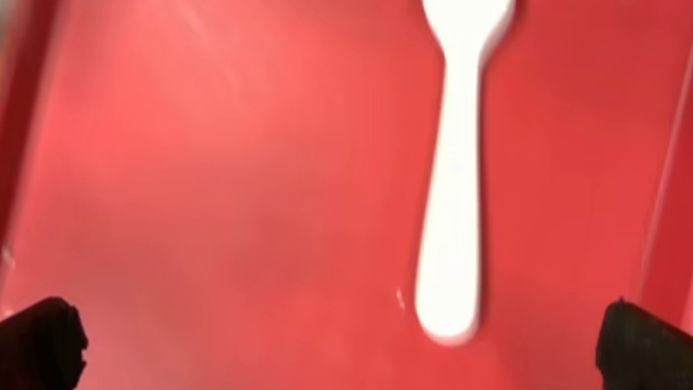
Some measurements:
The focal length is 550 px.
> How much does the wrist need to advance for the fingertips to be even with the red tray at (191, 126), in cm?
14.8 cm ahead.
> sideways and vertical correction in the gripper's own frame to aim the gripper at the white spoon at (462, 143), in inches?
Go 1.8 in to the right and 0.8 in down.
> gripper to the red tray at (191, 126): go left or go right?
I'd say left.
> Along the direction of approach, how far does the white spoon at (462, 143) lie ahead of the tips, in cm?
Roughly 11.4 cm ahead of the tips.
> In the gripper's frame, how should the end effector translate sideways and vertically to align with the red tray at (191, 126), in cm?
To center the red tray at (191, 126) on the tool axis, the gripper moves 6.5 cm to the left and 3.1 cm down.
